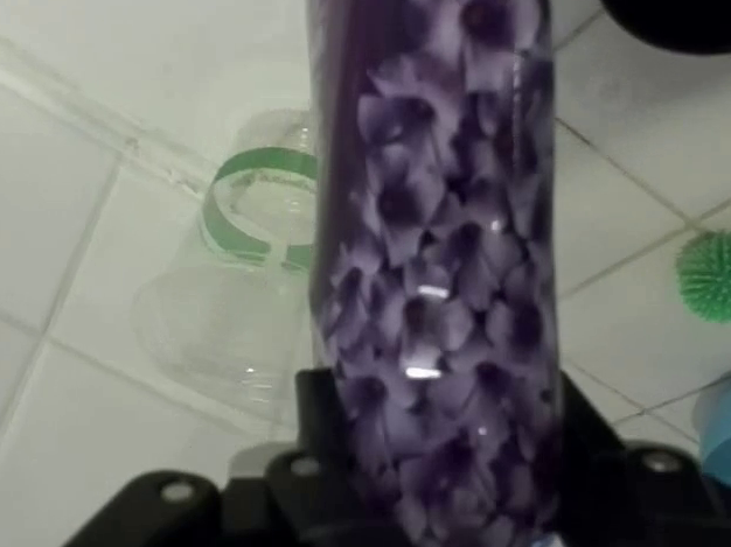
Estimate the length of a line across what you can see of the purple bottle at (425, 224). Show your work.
True size: about 3.8 cm
Edges: (317, 227), (550, 222)
Size in pixels = sqrt((550 - 317)^2 + (227 - 222)^2) = 233 px
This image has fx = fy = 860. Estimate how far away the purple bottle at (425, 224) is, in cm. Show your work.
Distance = focal length * true size / size in pixels = 860 * 3.8 / 233 = 14.0 cm
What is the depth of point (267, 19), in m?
0.334
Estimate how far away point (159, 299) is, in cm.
37.8
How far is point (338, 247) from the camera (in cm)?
14.5
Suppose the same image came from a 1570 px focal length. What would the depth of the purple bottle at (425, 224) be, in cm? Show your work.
Distance = focal length * true size / size in pixels = 1570 * 3.8 / 233 = 25.6 cm
